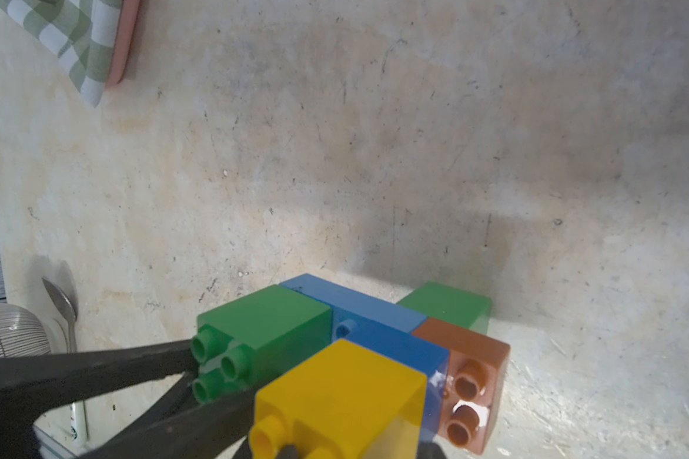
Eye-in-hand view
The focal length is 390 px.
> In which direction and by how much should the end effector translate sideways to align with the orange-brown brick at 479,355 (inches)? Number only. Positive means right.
+1.3
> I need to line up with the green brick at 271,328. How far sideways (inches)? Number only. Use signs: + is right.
-1.2
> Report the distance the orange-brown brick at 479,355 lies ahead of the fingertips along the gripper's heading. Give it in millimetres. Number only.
30
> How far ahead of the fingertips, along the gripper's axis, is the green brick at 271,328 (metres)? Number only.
0.036
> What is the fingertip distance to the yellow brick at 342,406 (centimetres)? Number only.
1.4
